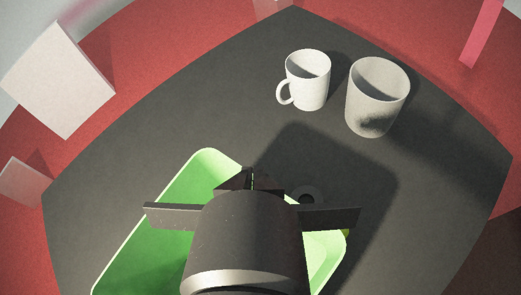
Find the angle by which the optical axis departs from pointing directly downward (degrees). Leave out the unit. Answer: 30
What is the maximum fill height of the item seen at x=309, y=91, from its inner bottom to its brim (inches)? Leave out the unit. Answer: 4.4
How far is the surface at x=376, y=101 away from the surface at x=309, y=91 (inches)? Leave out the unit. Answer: 5.9
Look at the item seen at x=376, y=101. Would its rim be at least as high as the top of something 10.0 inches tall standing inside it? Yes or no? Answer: No.
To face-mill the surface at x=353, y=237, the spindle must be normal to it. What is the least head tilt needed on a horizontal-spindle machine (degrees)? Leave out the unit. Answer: 90
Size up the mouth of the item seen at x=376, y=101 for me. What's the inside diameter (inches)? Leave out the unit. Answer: 4.7
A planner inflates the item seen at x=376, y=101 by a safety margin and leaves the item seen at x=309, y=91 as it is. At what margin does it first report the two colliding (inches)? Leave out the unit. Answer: 1.7
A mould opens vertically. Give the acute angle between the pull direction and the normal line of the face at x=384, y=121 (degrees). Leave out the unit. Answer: 88
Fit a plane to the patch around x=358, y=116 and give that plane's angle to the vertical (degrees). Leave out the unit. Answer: 2
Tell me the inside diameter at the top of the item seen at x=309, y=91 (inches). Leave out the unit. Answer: 3.8
